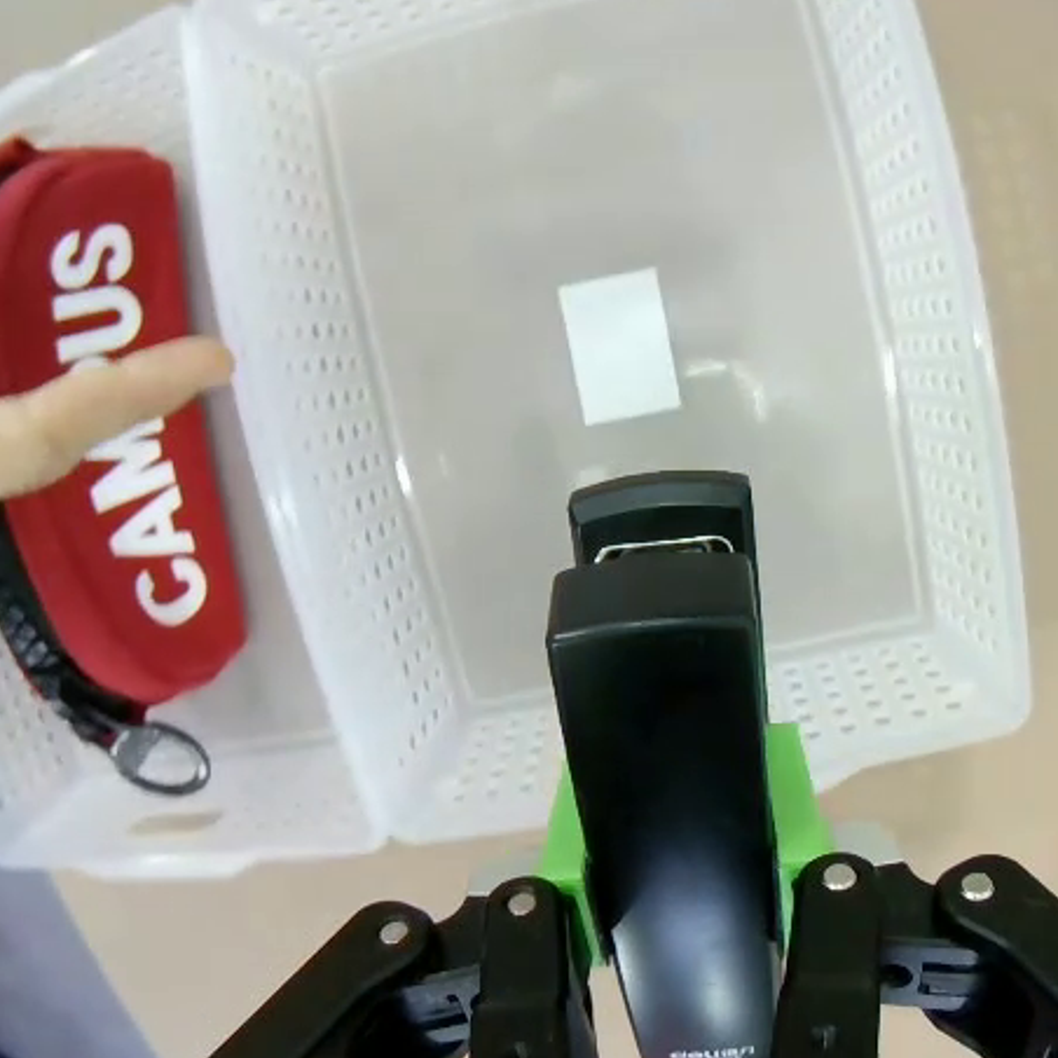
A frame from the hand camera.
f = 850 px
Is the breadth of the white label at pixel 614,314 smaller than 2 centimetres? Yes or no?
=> No.
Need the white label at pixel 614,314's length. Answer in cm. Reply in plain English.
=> The estimated length of the white label at pixel 614,314 is 5.1 centimetres.
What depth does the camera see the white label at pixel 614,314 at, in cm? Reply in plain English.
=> The white label at pixel 614,314 is at a depth of 29.5 centimetres.
